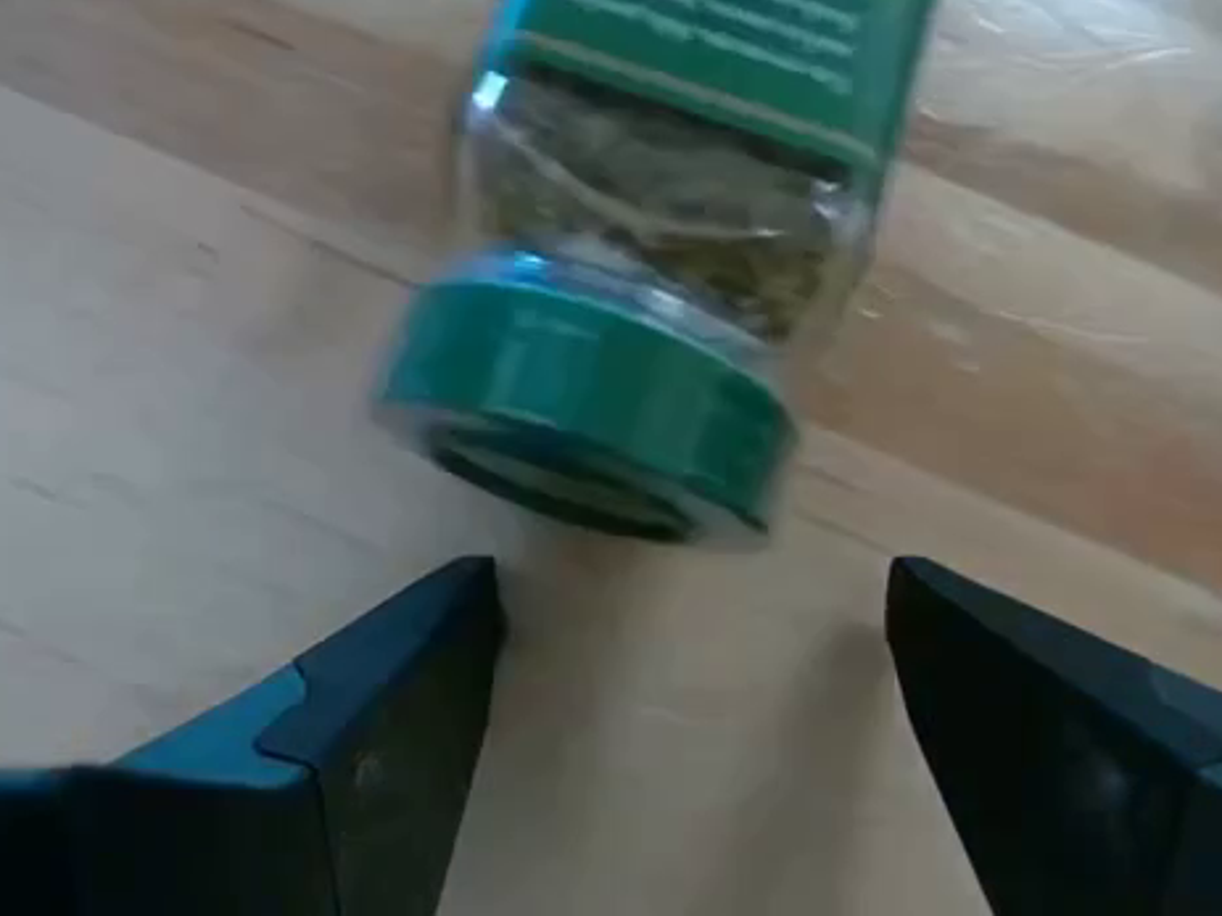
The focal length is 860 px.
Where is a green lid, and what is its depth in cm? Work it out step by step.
Position in the image: (579, 410)
Edges: (402, 345), (775, 478)
Size in pixels = √((775 - 402)² + (478 - 345)²) = 396 px
True size ≈ 3.7 cm
Depth = focal length · true size / size in pixels = 860 · 3.7 / 396 = 8.0 cm
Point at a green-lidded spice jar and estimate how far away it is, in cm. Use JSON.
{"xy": [684, 112], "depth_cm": 8.2}
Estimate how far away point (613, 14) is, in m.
0.083
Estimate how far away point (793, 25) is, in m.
0.083
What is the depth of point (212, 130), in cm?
12.4
